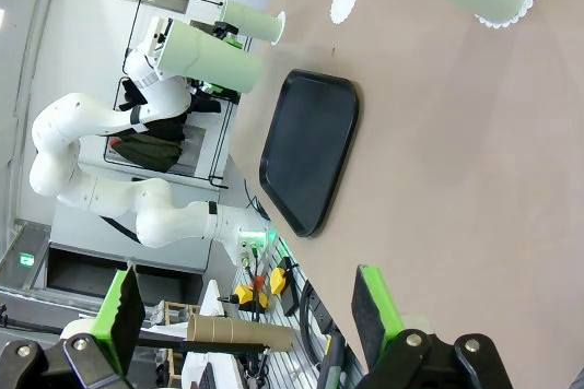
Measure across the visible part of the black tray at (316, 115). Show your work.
Real size ≈ 26.6 cm
Edges: (285, 219), (328, 75)
Apparent size = √((328 - 285)² + (219 - 75)²) = 150 px
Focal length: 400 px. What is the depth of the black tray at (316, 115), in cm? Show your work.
Distance from the camera = focal length · real size / apparent size = 400 · 26.6 / 150 = 70.9 cm
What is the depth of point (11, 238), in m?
4.260
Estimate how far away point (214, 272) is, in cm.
455.3
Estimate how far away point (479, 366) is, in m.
0.081
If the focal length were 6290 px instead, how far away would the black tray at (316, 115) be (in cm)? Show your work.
Distance from the camera = focal length · real size / apparent size = 6290 · 26.6 / 150 = 1115.4 cm
